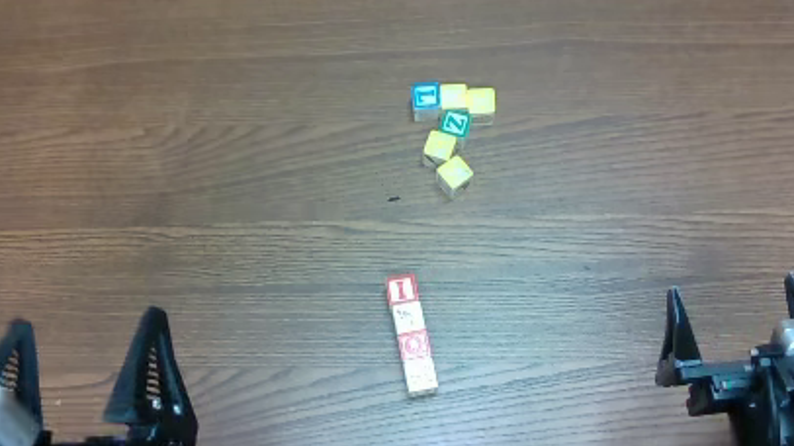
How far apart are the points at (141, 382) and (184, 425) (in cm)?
4.2
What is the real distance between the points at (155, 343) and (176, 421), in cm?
5.0
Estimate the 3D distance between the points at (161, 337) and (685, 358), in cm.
39.6
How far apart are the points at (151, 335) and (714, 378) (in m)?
0.42
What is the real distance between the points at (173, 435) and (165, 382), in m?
0.04
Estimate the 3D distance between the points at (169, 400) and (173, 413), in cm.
1.0
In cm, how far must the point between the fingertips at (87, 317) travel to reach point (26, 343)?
4.9
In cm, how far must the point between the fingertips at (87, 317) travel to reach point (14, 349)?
5.2
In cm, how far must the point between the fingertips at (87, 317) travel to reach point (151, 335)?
5.2
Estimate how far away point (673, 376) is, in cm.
68.9
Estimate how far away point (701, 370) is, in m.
0.68
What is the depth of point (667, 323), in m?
0.74
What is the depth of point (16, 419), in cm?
57.3
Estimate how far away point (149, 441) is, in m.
0.53
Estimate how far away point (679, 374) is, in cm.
68.5
